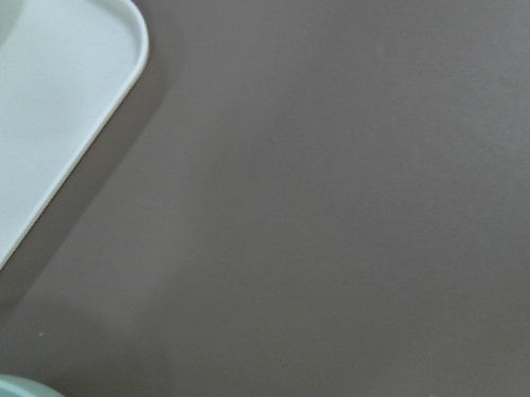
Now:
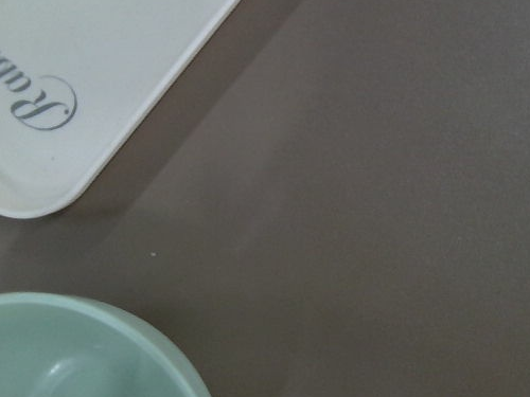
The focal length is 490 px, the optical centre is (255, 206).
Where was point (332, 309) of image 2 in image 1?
[173, 362]
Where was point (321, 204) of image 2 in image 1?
[160, 285]
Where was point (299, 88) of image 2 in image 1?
[138, 201]
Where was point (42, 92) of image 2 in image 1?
out of view
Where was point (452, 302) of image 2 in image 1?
[256, 347]
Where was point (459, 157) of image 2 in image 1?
[252, 242]
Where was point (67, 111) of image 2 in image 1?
out of view
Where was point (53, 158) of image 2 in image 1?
out of view
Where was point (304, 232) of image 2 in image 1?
[149, 306]
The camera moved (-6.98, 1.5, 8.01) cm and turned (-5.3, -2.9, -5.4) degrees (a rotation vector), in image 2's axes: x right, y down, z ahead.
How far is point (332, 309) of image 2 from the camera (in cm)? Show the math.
In image 1: (173, 362)
Lens distortion: small
Corrected for the turn = (173, 362) rotated by (5.3, 2.9, 5.4) degrees = (188, 306)
Parallax in x = 188 − 332 = -144 px
Pixels from centre = 188 − 255 = -67 px
Depth = (focal length × move right − pixels from centre × move ahead) / parallax = (490 × (-6.98) − (-67) × 8.01) / (-144) = (-3420.2 − (-536.67)) / (-144) = -2883.53 / (-144) = 20.0 cm
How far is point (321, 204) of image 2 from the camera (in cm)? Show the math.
In image 1: (160, 285)
Lens distortion: small
Corrected for the turn = (160, 285) rotated by (5.3, 2.9, 5.4) degrees = (182, 231)
Parallax in x = 182 − 321 = -139 px
Pixels from centre = 182 − 255 = -73 px
Depth = (focal length × move right − pixels from centre × move ahead) / parallax = (490 × (-6.98) − (-73) × 8.01) / (-139) = (-3420.2 − (-584.73)) / (-139) = -2835.47 / (-139) = 20.4 cm
